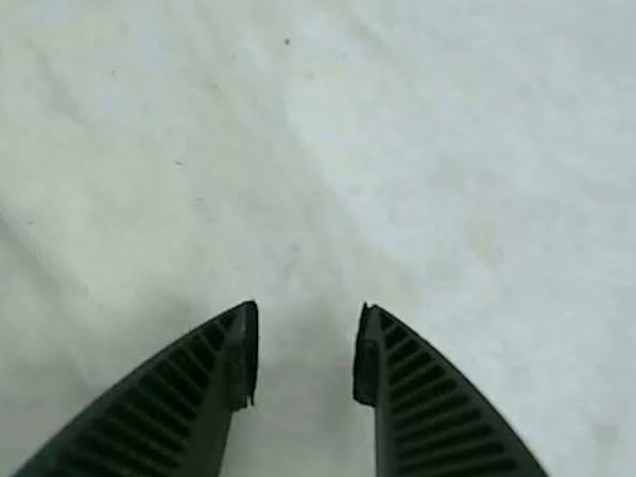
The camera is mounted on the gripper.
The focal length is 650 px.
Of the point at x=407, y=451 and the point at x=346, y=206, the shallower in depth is the point at x=407, y=451.
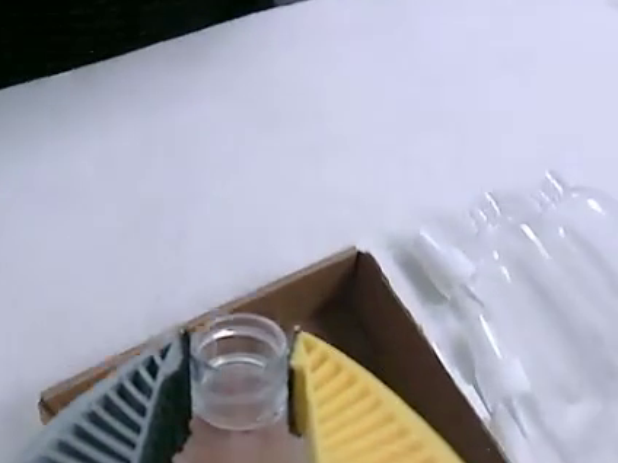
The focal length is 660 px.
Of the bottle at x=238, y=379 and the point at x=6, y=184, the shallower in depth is the bottle at x=238, y=379.
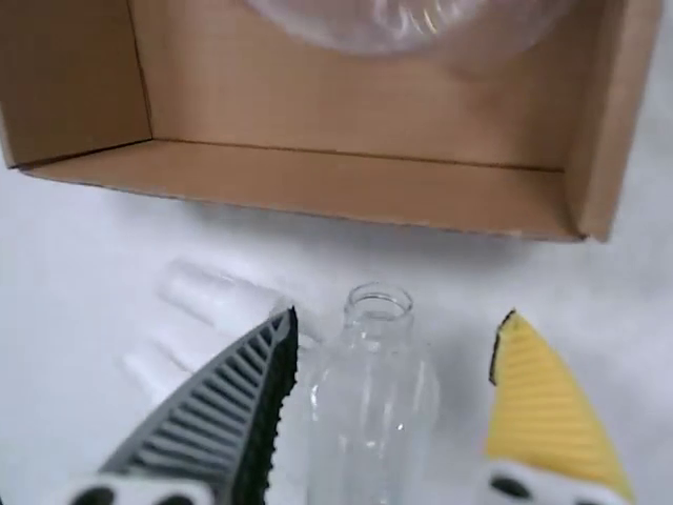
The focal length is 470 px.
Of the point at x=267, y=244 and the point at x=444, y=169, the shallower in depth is the point at x=444, y=169.
